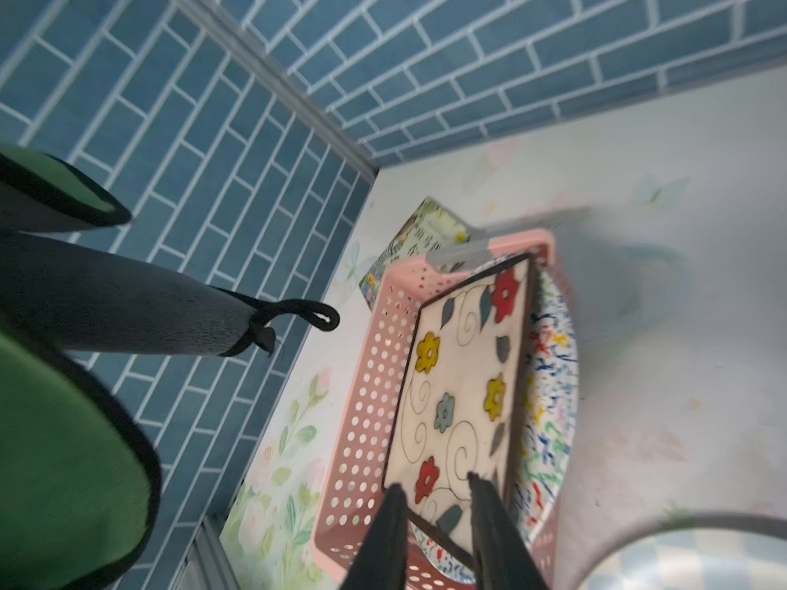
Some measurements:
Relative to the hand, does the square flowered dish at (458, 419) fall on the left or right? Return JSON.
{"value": "right"}

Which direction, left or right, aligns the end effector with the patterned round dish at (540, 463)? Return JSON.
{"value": "right"}

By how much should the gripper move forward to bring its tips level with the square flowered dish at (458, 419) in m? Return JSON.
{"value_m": 0.159}

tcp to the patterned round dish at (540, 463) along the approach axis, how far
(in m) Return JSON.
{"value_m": 0.085}

